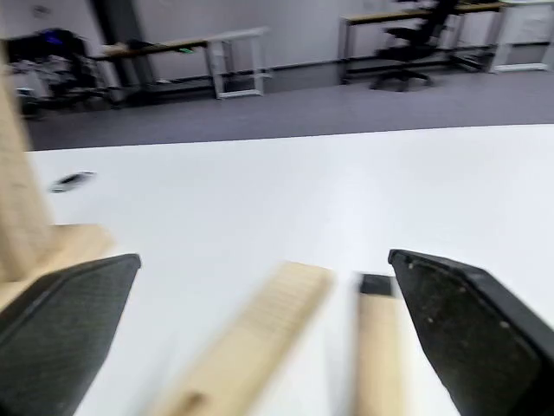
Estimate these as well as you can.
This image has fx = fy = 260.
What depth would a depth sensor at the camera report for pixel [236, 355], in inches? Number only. 5.7
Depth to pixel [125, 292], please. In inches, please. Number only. 3.5
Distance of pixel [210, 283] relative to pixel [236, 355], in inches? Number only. 3.1
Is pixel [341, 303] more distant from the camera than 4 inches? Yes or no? Yes.
